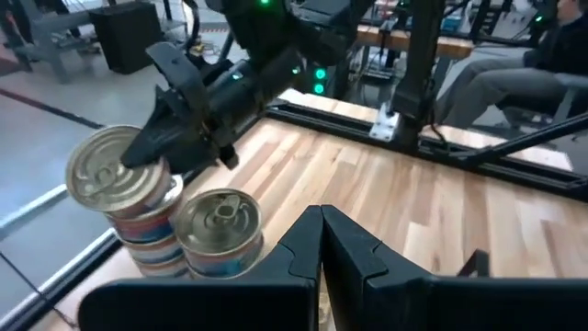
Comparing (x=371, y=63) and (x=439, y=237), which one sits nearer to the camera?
(x=439, y=237)

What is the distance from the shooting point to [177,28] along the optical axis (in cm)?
444.6

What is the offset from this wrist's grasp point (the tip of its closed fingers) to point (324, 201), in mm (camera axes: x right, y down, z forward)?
(45, 46, 461)

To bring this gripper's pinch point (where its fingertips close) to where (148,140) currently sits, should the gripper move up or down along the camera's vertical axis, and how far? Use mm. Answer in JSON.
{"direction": "up", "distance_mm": 45}

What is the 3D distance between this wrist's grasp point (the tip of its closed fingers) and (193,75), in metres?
0.179

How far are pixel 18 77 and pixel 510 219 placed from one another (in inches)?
170.05

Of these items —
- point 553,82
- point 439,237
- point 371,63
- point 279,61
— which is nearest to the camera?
point 279,61

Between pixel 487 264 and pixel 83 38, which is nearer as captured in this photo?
pixel 487 264

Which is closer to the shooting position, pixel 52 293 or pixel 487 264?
pixel 487 264

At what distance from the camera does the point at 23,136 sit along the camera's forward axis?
7.505ft

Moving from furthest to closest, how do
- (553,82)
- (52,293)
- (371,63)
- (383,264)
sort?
(371,63)
(553,82)
(52,293)
(383,264)

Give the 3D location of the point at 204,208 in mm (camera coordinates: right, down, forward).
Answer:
(-95, 42, 309)

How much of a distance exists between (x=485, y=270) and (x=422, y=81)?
0.407 meters

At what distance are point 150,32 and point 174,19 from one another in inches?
59.50

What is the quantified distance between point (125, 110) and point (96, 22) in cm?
113.4

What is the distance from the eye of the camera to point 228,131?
0.313 metres

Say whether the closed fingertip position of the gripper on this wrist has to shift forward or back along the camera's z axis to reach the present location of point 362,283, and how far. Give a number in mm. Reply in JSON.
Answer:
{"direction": "back", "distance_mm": 49}

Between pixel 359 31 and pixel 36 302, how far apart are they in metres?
1.746

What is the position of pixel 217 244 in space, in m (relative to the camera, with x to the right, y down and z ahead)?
(-0.074, 0.072, 0.281)

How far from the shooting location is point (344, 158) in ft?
2.234

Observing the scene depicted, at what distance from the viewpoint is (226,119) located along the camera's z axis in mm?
300

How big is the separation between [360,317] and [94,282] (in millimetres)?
477

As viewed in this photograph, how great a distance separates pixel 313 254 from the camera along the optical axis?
68mm

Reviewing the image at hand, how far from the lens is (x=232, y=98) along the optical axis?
29.7cm

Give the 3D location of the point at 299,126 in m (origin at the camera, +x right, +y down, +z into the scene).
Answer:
(0.011, -0.109, 0.784)

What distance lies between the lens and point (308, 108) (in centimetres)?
82.6

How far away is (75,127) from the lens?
2420 mm
